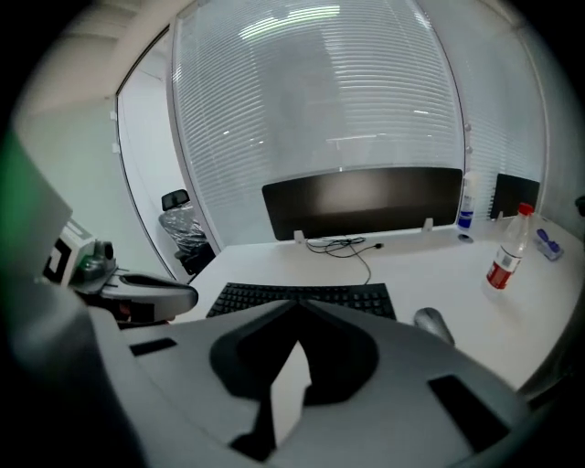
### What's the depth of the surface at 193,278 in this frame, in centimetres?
158.5cm

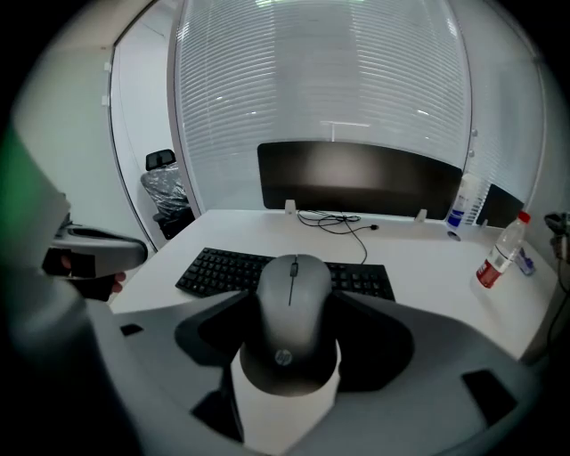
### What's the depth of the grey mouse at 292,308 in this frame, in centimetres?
8.0cm

